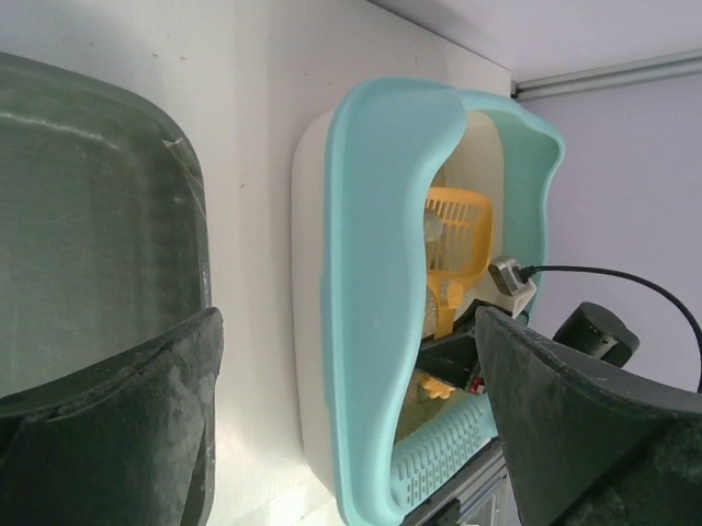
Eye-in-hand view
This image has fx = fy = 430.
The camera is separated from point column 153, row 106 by 270 mm.
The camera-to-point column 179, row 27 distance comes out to 336 mm.
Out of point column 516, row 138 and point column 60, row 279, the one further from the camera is point column 516, row 138.
